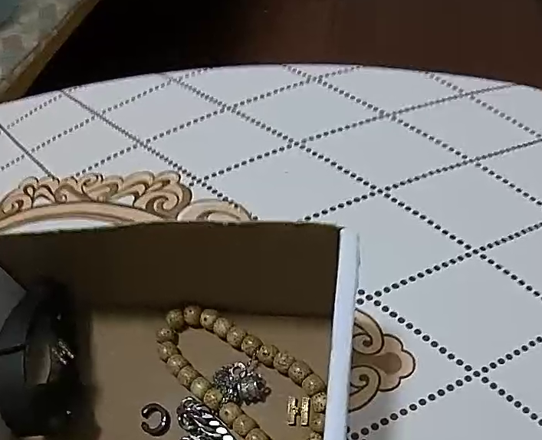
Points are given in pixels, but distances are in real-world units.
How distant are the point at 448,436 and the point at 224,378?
10.3 cm

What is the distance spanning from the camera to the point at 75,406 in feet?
0.681

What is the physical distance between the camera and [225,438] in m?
0.188

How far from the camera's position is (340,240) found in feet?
0.526

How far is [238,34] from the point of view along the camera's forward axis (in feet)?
4.041

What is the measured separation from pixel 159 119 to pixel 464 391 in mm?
264

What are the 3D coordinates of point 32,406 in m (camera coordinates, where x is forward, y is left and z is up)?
(0.170, 0.104, -0.070)

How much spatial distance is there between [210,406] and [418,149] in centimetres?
19.0

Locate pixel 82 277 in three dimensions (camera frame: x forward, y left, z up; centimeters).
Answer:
(21.3, 9.0, -2.3)

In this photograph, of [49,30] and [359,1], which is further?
[359,1]

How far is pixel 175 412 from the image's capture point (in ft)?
0.655

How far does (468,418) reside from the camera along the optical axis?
180 mm

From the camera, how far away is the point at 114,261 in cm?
19.9

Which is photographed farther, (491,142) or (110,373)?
(491,142)

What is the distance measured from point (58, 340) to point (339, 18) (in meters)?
1.224

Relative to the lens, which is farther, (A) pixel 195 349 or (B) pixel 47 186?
(B) pixel 47 186

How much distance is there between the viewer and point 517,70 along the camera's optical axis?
1.045 m

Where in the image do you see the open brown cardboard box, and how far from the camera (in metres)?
[165,254], 0.191 metres
